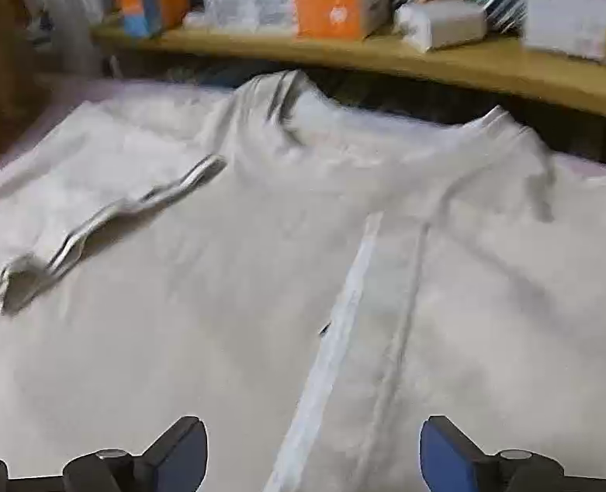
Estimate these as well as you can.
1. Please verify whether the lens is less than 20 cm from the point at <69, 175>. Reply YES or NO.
NO
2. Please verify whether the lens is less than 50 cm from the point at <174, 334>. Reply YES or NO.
YES
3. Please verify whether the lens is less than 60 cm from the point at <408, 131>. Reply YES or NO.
YES
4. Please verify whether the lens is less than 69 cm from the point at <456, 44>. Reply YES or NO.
YES
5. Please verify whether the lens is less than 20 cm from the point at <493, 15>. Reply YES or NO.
NO
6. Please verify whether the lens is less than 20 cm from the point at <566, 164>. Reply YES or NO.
NO
